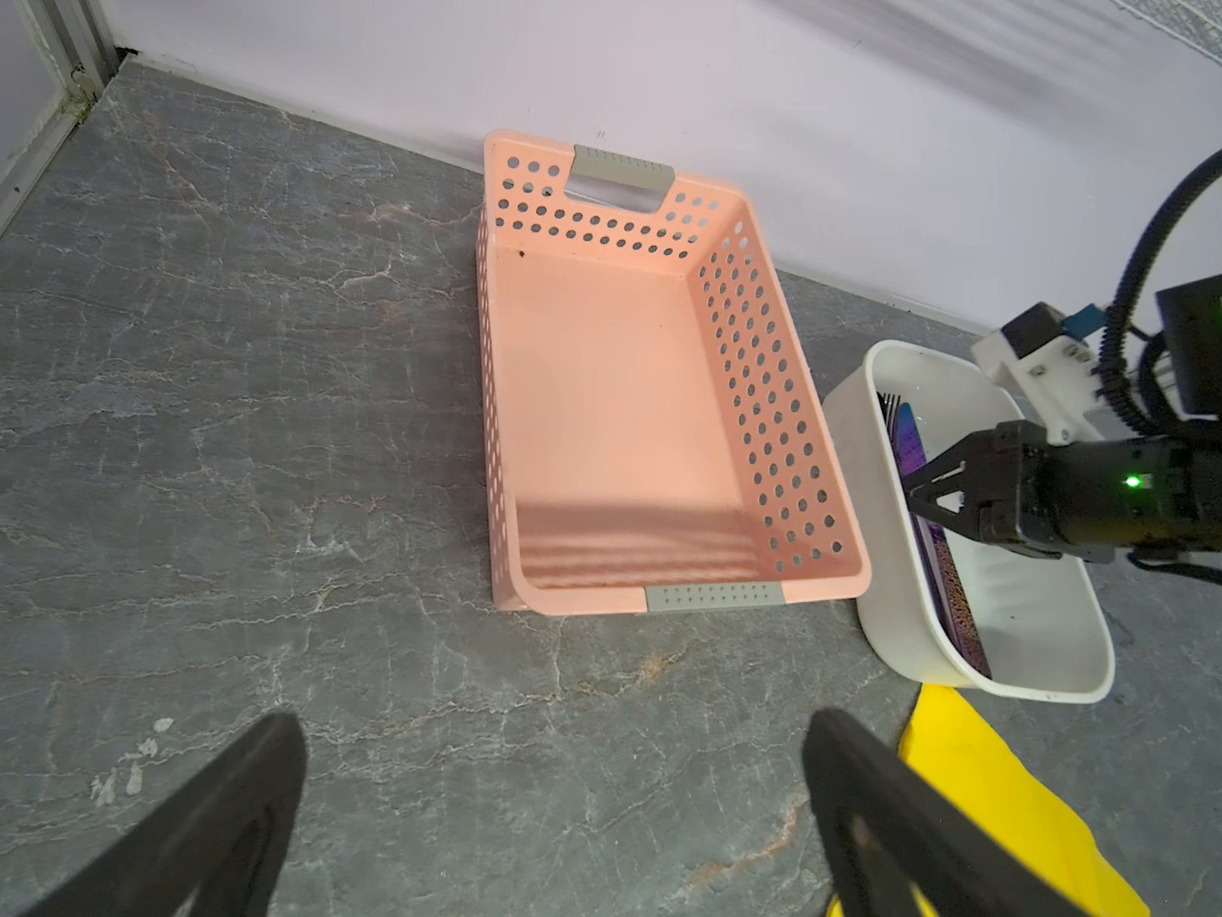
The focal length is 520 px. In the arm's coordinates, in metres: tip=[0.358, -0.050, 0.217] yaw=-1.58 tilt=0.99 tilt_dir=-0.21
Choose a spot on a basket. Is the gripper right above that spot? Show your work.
Basket: at (669, 498)
Going straight down, the gripper lands at: (421, 749)
Gap right in the picture ~ 0.157 m
Gap up in the picture ~ 0.145 m
Picture right, in the arm's axes = (cos(yaw), sin(yaw)) = (cos(-1.58), sin(-1.58)) = (-0.009, -1.000)
Picture up, in the arm's axes = (-sin(yaw), cos(yaw)) = (1.000, -0.009)
Move = gap right * picture right + gap up * picture up = 0.157 * (-0.009, -1.000) + 0.145 * (1.000, -0.009) = (0.144, -0.158) m
New position = tip + move = (0.358, -0.050) + (0.144, -0.158) = (0.502, -0.208) m
Length of the move = sqrt(0.144**2 + (-0.158)**2) = 0.214 m
Lined up (within 0.02 m)? 0.214 >= 0.02, so no
